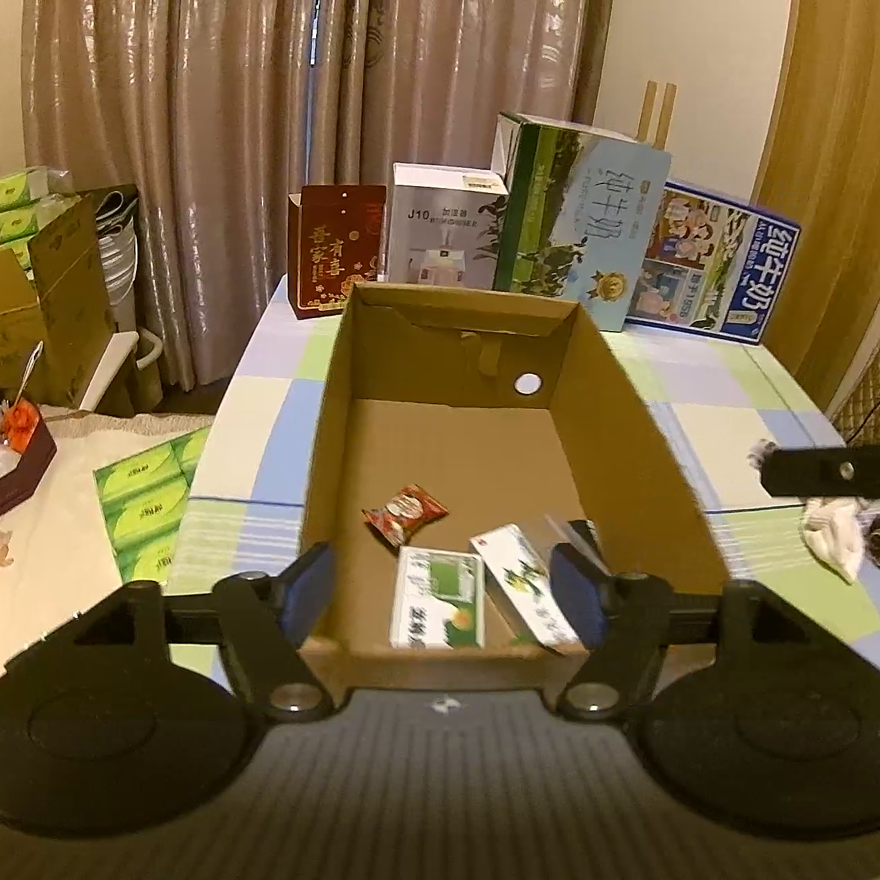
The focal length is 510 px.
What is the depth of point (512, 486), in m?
0.44
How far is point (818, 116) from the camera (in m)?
0.57
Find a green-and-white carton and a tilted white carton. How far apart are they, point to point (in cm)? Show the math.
Green-and-white carton: at (438, 598), depth: about 30.8 cm
Tilted white carton: at (522, 585), depth: about 32.9 cm
Offset across the image: about 5.6 cm
Depth offset = 32.9 - 30.8 = 2.1 cm
Total distance = sqrt(offset across the image^2 + depth offset^2) = sqrt(5.6^2 + 2.1^2) = 6.0 cm
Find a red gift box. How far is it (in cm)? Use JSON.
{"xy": [340, 250], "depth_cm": 58.0}
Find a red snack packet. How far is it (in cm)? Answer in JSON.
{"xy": [405, 512], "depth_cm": 37.9}
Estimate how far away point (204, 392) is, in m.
1.67
